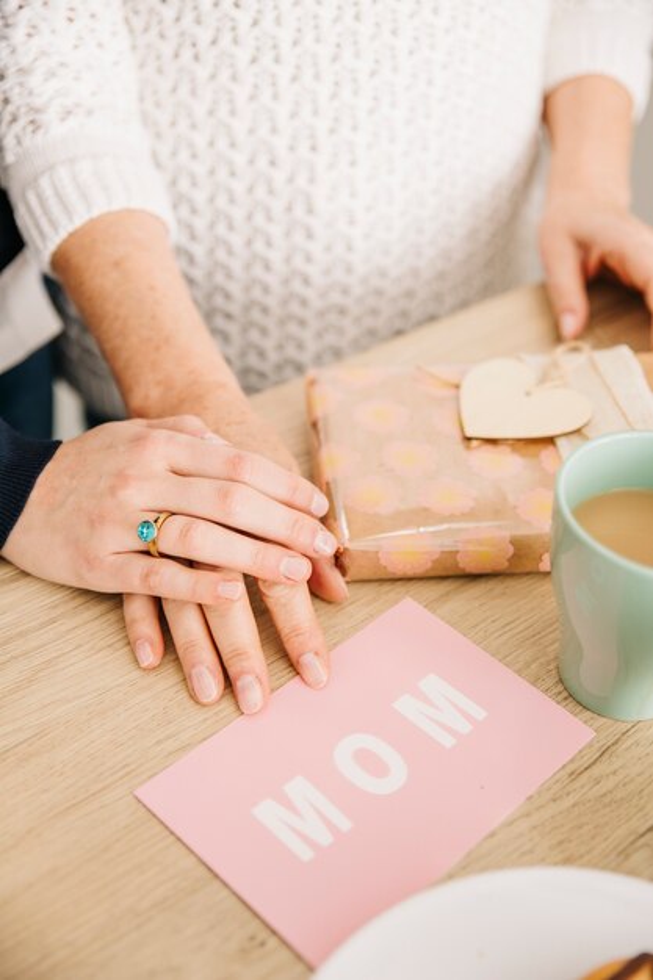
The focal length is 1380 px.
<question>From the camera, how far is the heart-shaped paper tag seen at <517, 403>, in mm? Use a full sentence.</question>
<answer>The camera is separated from the heart-shaped paper tag seen at <517, 403> by 646 millimeters.</answer>
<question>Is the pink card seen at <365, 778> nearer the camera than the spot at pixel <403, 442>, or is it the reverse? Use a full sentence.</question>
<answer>Of the pink card seen at <365, 778> and the spot at pixel <403, 442>, the shallower in depth is the pink card seen at <365, 778>.</answer>
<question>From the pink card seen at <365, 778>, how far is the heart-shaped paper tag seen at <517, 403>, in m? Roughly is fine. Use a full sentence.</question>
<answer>The straight-line distance between the pink card seen at <365, 778> and the heart-shaped paper tag seen at <517, 403> is 0.20 meters.</answer>
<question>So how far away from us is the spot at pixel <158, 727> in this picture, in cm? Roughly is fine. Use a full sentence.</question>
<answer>The depth of the spot at pixel <158, 727> is 56 centimeters.</answer>
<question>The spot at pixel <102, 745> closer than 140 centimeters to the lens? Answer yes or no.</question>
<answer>yes</answer>
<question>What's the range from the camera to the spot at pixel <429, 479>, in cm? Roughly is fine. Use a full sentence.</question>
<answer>The camera is separated from the spot at pixel <429, 479> by 62 centimeters.</answer>
